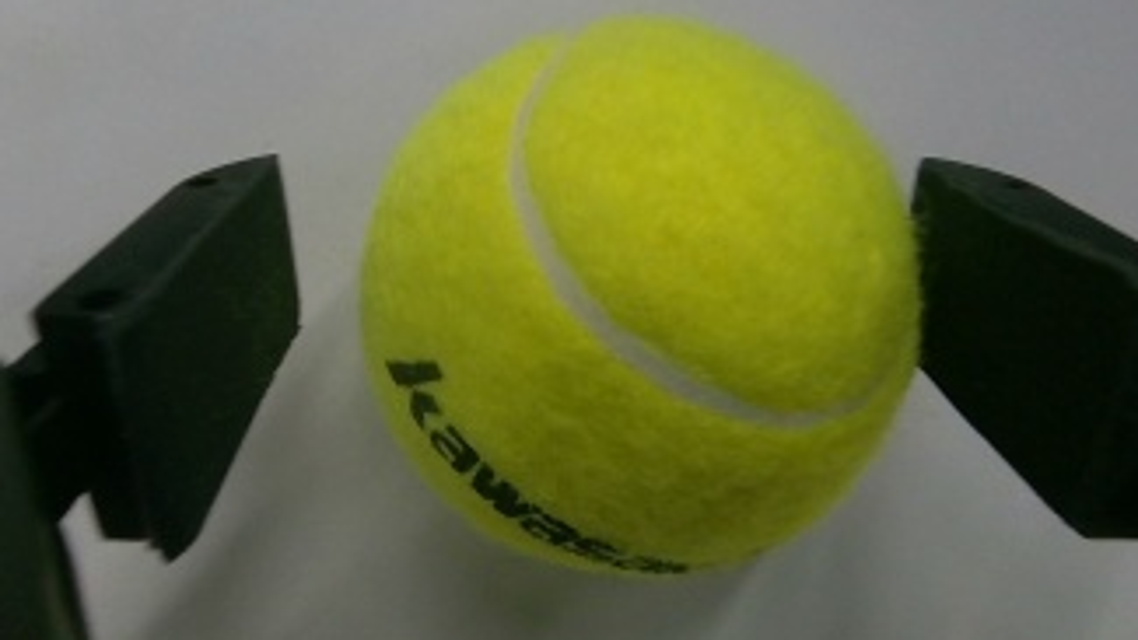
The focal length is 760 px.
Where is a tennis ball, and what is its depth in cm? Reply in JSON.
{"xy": [642, 267], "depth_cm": 6.4}
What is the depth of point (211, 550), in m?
0.105
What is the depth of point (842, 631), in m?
0.116
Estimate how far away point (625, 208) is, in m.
0.066
